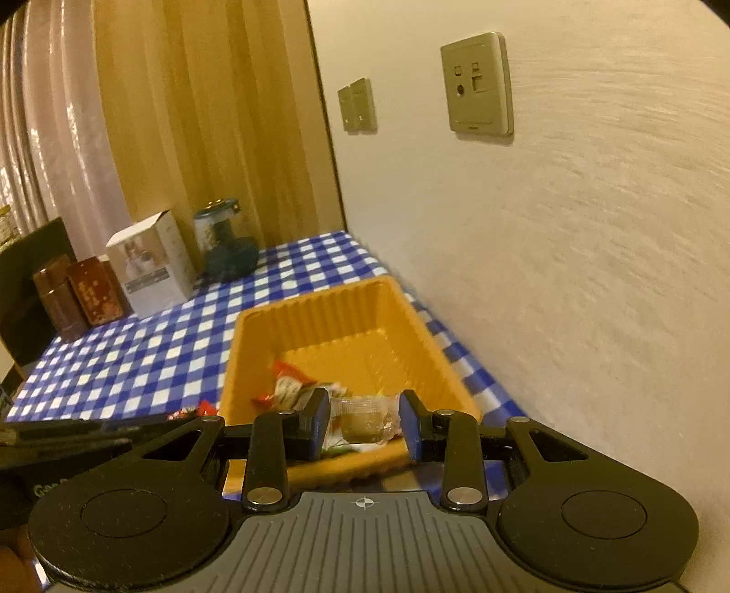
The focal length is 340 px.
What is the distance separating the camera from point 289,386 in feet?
1.12

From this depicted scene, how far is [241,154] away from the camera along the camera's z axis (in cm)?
67.0

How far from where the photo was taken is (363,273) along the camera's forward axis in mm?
609

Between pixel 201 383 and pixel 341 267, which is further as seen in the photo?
pixel 341 267

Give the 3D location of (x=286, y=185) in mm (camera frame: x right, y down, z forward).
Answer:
(-176, -302, 740)

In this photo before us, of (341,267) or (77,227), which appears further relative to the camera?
(77,227)

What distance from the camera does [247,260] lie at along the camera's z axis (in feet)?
2.24

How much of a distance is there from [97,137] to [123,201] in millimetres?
369

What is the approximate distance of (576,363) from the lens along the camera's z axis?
0.724 ft

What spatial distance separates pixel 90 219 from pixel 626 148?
1.89 m

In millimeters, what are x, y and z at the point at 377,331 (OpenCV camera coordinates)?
(20, 21, 457)

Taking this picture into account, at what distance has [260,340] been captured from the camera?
1.430 feet

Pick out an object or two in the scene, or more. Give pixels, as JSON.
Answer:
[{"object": "clear-wrapped brown sweet", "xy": [362, 418]}]

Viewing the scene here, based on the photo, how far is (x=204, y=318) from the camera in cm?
58.1

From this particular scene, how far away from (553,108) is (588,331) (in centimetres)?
15.4

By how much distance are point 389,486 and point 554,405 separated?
159 millimetres

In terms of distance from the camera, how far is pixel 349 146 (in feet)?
2.00
